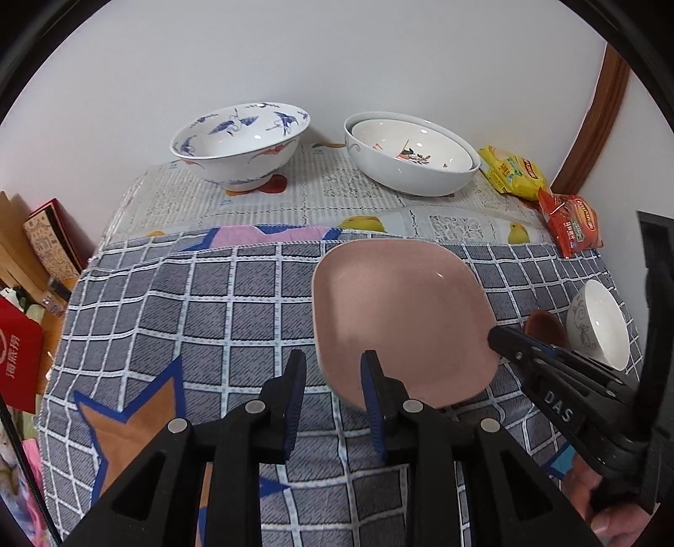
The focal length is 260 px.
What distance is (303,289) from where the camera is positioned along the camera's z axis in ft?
0.748

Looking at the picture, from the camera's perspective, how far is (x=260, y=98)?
30.6 cm

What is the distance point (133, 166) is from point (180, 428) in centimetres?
51.2

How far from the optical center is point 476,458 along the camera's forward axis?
0.057 metres

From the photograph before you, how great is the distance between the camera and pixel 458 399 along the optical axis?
15.1 centimetres

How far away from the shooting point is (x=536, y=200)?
1.161 ft

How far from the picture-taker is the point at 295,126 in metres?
0.292

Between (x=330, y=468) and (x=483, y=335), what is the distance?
15.0 cm

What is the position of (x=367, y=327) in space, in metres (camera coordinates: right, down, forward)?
(0.027, 0.027, 0.199)

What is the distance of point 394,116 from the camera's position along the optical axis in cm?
35.0

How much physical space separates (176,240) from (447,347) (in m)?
0.288

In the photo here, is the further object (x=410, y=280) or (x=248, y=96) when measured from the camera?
(x=248, y=96)

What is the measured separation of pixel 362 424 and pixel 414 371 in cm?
5.5

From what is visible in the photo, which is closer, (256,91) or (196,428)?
(196,428)

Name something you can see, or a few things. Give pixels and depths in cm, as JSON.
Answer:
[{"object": "grey checked cloth", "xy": [169, 303], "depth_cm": 19.9}, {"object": "pink square plate", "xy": [400, 312], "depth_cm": 20.7}, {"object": "blue-and-white patterned bowl", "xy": [240, 143], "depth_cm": 32.9}]

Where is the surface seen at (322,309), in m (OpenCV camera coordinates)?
(-0.008, 0.012, 0.188)

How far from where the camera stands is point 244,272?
224 mm

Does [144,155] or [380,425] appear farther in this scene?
[144,155]
